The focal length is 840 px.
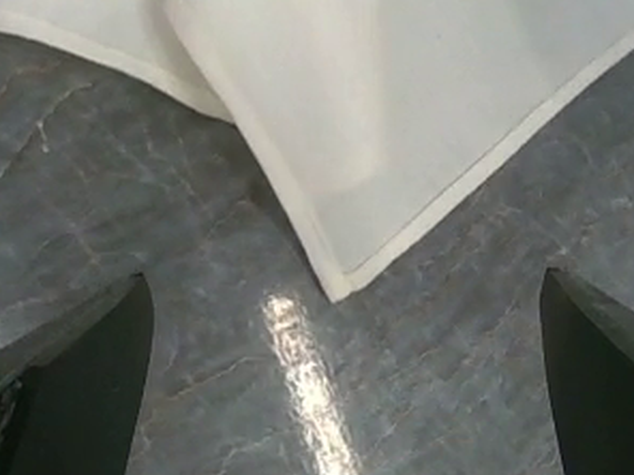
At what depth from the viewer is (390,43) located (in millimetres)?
375

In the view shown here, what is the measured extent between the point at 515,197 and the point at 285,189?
0.118 meters

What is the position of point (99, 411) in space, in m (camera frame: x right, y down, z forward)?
(-0.031, 0.025, 0.123)

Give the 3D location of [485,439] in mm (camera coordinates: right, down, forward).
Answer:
(74, 89, 372)

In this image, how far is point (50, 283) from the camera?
0.320m

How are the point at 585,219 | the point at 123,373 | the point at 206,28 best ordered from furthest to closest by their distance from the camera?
1. the point at 585,219
2. the point at 206,28
3. the point at 123,373

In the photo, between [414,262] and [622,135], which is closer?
[414,262]

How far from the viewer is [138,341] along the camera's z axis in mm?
141

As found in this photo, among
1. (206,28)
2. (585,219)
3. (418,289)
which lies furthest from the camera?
(585,219)

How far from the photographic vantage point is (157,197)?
0.336m

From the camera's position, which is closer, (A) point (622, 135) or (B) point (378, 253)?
(B) point (378, 253)

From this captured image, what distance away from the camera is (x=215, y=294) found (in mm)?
340

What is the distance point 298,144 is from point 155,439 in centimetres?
12.7

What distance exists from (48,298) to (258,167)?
9.7 centimetres

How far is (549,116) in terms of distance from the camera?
0.399 meters

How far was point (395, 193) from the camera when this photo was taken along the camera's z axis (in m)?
0.369

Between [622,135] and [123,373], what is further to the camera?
[622,135]

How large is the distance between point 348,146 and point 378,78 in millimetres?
36

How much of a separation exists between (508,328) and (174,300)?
151 mm

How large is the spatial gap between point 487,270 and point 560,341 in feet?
0.812

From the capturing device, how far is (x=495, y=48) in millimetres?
393

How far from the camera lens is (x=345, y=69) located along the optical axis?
0.350 metres

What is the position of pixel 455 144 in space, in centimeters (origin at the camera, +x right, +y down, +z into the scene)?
(6.3, -4.3, 38.1)
